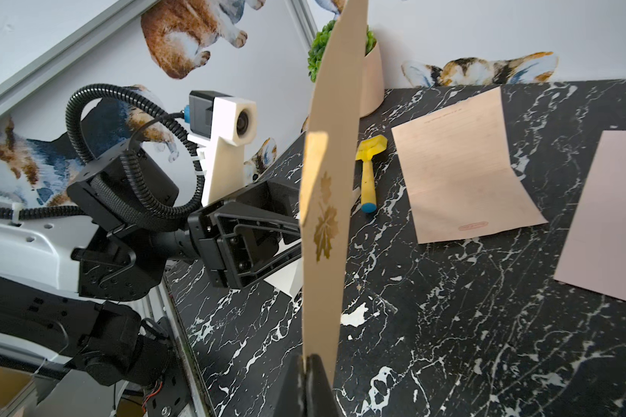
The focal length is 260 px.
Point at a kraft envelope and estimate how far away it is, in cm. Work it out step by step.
Location: (469, 197)
Edges: (439, 110), (483, 235)
Size in pixels = √((483 − 439)² + (235 − 110)²) = 133 px
Actual size ≈ 17.3 cm
Distance = focal length × actual size ÷ size in pixels = 260 × 17.3 ÷ 133 = 33.8 cm
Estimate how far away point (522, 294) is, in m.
0.269
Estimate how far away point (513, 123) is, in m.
0.406
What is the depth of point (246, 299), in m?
0.458
